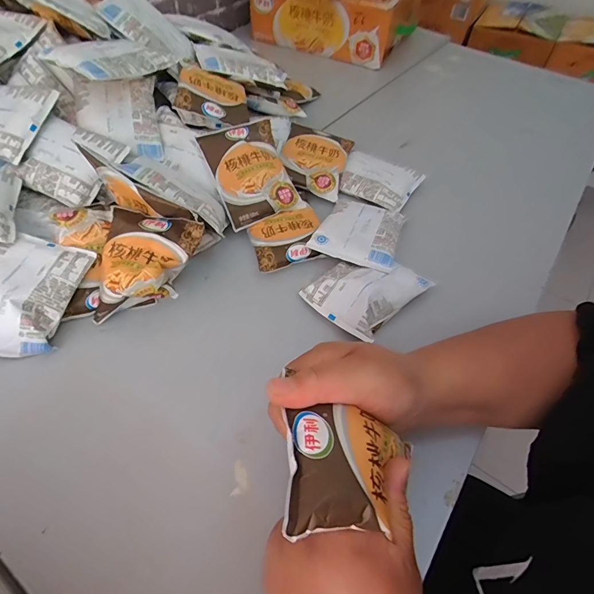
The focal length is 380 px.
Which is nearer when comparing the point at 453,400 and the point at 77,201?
the point at 453,400

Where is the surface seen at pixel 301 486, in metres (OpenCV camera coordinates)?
(0.002, 0.097, 0.194)

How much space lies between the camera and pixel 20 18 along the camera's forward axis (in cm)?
46.5

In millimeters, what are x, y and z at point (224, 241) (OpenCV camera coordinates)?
(-89, -68, 464)

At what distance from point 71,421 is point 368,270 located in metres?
0.318

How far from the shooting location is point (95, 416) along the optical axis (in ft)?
1.090

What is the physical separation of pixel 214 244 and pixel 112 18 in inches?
12.75

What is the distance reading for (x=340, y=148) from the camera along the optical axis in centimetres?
55.0

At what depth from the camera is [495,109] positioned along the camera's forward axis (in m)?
1.025

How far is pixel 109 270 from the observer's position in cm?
36.4

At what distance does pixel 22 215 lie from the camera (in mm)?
420

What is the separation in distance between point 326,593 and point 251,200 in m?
0.387

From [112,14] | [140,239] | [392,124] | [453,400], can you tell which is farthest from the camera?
[392,124]

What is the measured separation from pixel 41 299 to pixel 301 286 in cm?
25.5

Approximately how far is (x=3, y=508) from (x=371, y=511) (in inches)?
10.97

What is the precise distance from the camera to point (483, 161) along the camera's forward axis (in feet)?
4.303

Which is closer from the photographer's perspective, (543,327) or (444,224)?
(543,327)

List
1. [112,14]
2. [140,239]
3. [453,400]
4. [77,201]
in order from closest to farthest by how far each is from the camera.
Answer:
[453,400]
[140,239]
[77,201]
[112,14]

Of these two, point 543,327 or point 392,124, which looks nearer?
point 543,327

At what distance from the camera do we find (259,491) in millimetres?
298

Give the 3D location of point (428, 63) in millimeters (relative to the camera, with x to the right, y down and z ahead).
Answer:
(299, -532, 865)

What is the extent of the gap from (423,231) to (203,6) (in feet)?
4.307

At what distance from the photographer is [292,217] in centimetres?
47.2
